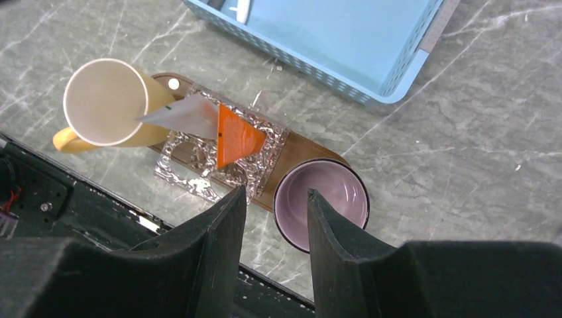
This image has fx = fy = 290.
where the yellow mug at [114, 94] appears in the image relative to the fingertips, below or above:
Above.
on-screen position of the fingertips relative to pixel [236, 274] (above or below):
Above.
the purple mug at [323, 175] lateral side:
Right.
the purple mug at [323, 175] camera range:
338 mm.
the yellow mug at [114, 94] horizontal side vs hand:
Left.
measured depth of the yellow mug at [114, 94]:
304 mm.
